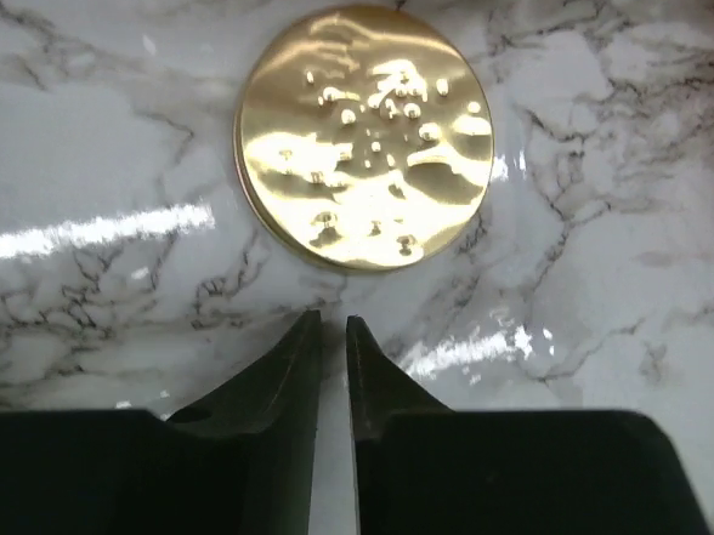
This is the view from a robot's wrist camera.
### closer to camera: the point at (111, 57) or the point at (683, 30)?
The point at (111, 57)

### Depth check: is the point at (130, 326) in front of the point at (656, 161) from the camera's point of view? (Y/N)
Y

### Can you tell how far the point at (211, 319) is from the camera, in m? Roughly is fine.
0.15 metres

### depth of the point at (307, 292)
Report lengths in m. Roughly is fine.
0.15 metres

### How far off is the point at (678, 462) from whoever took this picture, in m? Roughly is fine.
0.03 metres

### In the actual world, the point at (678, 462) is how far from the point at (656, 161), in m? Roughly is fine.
0.19 metres

